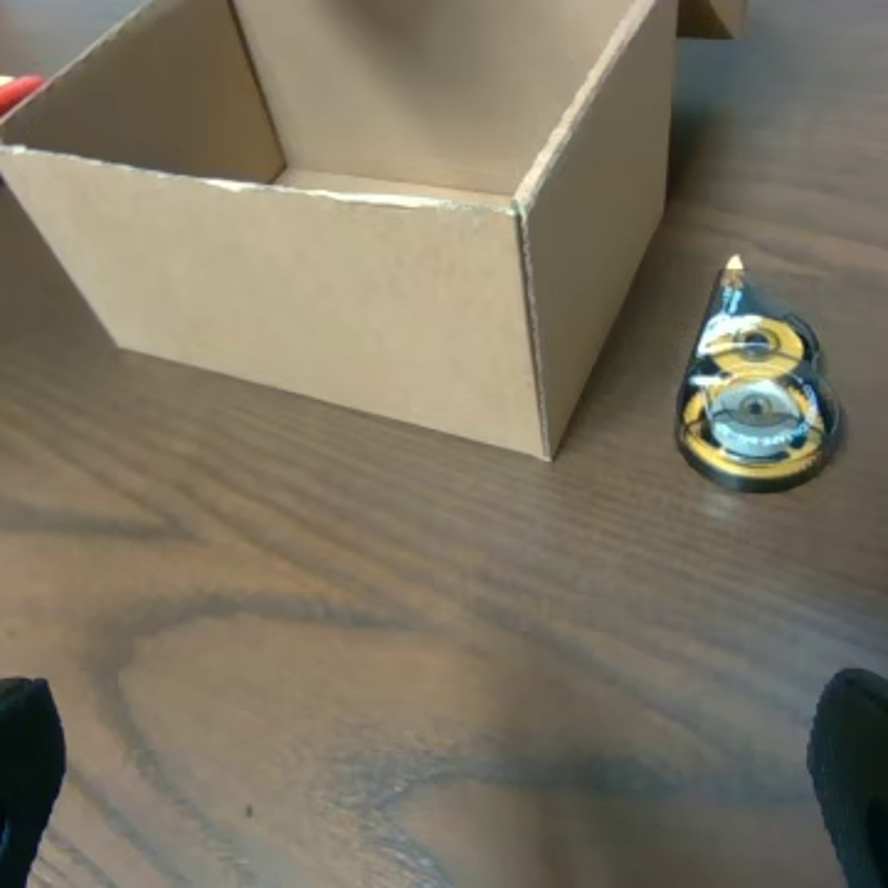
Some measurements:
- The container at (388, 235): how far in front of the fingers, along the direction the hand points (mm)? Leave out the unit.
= 137
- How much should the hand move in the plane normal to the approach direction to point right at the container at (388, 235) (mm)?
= left: 11 and up: 34
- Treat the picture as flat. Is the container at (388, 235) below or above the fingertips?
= above
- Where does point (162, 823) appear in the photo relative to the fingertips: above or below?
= below
